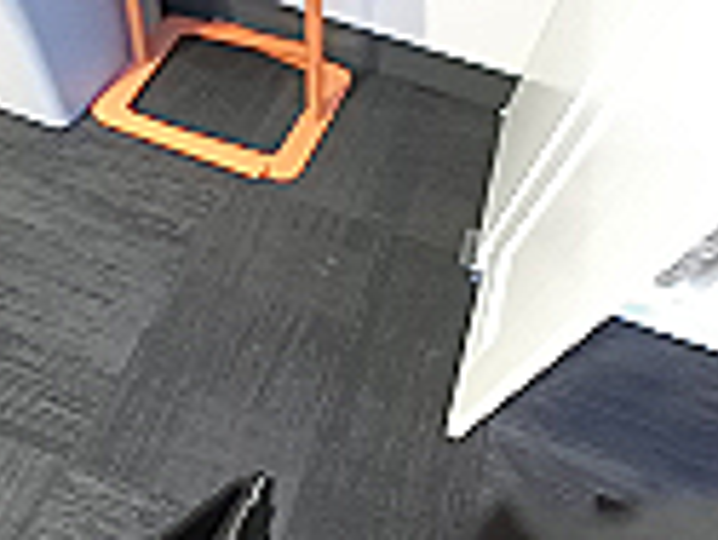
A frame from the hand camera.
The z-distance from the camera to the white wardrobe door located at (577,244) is 0.61 metres.
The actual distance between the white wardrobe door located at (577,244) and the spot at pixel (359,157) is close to 0.66 metres.
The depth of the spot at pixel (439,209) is 1.14 metres.
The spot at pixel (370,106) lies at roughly 1.29 metres from the camera.
